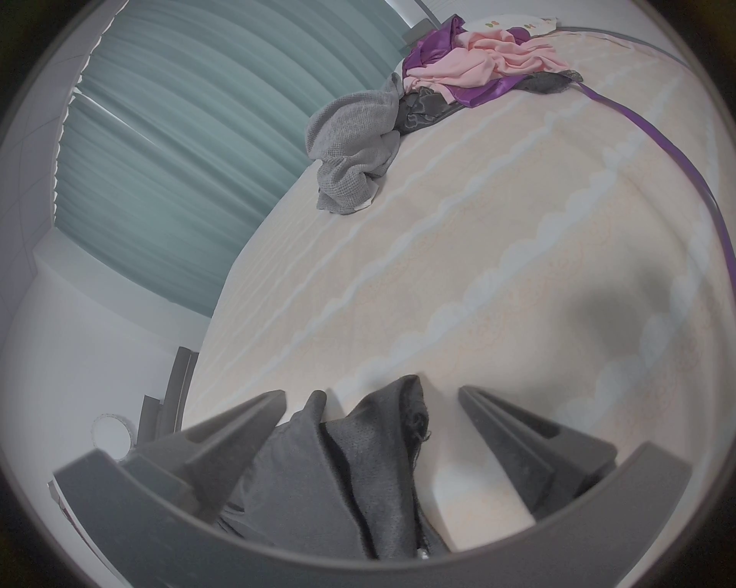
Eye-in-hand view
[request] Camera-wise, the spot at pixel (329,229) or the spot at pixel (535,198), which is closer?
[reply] The spot at pixel (535,198).
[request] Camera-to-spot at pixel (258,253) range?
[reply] ~601 mm.
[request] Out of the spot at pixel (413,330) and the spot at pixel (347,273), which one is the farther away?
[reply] The spot at pixel (347,273).
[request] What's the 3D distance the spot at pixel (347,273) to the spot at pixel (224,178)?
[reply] ~1526 mm.
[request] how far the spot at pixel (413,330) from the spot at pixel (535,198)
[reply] ~119 mm.
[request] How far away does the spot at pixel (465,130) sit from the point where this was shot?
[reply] ~179 mm.
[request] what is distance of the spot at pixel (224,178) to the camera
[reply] ~1073 mm.
